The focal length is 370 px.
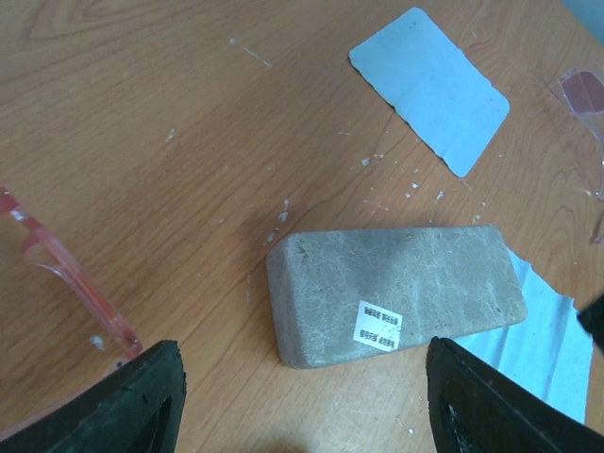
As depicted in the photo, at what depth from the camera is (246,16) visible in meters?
0.266

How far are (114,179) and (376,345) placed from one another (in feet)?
0.517

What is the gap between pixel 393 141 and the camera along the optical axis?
285mm

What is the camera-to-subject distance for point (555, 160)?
37.2 cm

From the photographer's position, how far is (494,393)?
0.063m

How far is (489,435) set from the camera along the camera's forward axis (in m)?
0.065

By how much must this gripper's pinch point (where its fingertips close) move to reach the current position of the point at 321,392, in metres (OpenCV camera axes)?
(0.011, 0.054, 0.103)

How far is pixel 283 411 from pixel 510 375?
16.8 cm

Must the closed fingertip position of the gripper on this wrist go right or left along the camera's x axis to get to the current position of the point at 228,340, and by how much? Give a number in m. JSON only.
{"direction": "left", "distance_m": 0.037}

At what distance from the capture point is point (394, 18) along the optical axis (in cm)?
34.0

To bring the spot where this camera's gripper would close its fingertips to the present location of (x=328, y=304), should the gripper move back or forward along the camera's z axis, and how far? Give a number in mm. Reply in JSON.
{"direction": "forward", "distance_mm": 83}

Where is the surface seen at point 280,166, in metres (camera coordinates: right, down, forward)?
(-0.012, -0.039, 0.235)

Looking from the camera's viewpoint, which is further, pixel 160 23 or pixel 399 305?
pixel 160 23

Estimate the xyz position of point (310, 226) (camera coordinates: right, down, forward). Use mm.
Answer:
(7, -1, 230)

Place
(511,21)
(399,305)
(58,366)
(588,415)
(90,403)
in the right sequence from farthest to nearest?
(511,21)
(588,415)
(399,305)
(58,366)
(90,403)

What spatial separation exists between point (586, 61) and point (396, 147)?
1.297ft

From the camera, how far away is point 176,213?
7.81 inches

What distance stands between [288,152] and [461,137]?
0.171 metres

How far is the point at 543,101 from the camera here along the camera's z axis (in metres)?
0.402

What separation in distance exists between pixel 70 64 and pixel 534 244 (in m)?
0.362

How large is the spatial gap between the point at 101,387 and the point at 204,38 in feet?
0.777

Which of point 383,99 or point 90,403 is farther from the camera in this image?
point 383,99

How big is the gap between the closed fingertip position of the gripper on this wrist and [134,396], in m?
0.041

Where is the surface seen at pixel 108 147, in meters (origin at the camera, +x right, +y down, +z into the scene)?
(-0.101, -0.042, 0.195)

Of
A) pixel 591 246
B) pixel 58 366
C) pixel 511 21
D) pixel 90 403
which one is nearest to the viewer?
pixel 90 403

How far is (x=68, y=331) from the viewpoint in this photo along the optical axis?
0.161 m

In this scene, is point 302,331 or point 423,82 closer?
point 302,331
